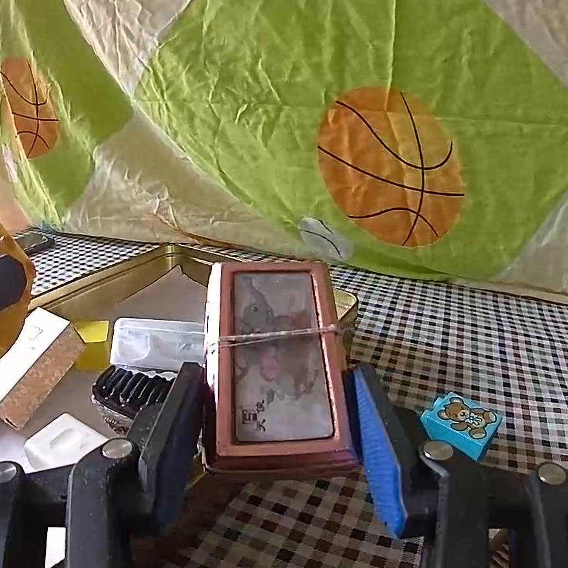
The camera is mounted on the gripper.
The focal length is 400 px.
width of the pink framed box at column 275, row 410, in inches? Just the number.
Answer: 1.6
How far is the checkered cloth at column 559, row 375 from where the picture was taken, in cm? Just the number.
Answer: 26.5
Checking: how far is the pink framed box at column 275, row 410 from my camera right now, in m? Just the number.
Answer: 0.103
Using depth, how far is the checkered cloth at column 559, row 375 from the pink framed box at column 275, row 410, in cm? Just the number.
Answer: 29.3
